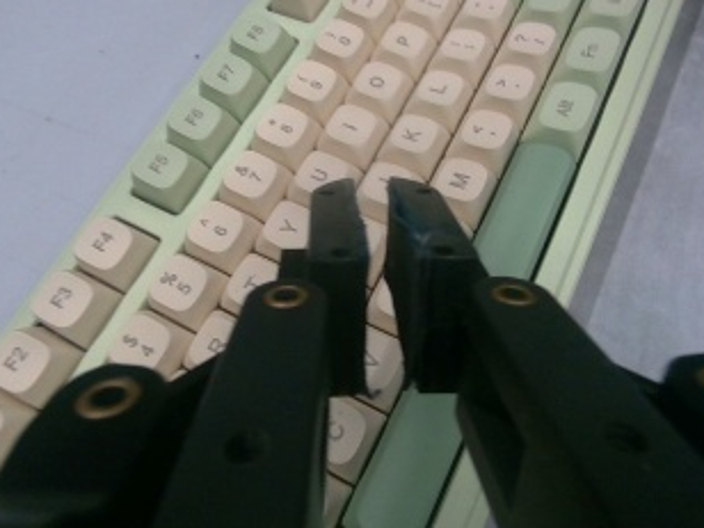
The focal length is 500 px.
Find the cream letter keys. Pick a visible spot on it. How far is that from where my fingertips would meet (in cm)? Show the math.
Where the fingertips would meet: pixel (367, 232), depth ≈ 10.8 cm
Cream letter keys: pixel (364, 122), depth ≈ 15.3 cm
Ahead = object depth - fingertip depth = 15.3 - 10.8 = 4.5 cm
Right of the fingertips ≈ 0.1 cm
Down from the fingertips ≈ -3.6 cm
Total distance = √(ahead² + right² + down²) = √(4.5² + 0.1² + (-3.6)²) = 5.8 cm
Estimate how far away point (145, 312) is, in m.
0.135
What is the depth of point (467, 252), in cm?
8.5
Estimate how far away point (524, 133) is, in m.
0.149
